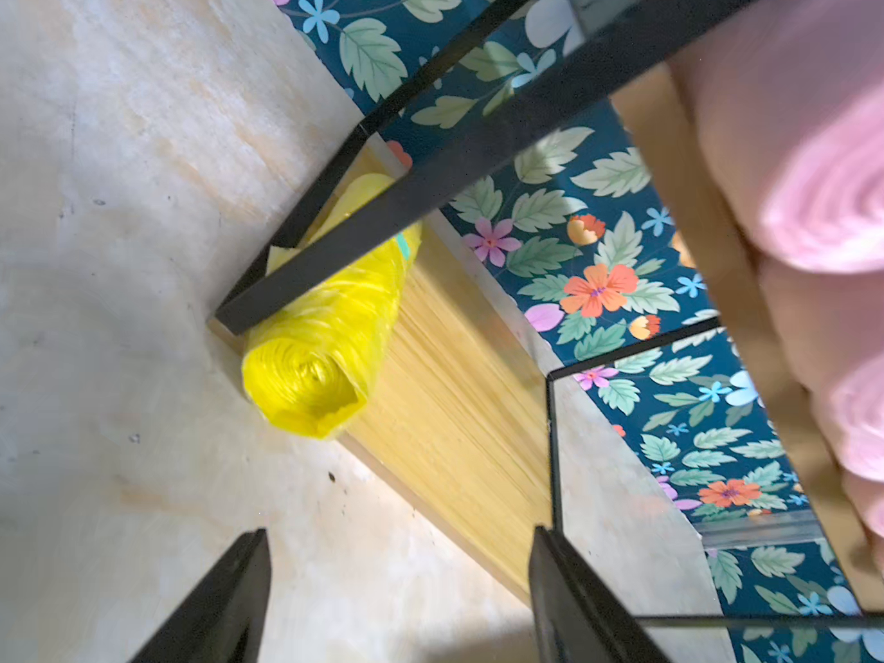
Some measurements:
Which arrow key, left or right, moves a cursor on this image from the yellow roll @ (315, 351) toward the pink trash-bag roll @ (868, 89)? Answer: right
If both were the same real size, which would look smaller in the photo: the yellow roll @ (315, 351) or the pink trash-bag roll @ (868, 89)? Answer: the yellow roll
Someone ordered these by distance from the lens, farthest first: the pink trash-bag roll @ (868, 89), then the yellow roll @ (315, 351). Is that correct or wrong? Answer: wrong
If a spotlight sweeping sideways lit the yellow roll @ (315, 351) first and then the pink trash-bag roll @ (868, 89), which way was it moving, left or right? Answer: right
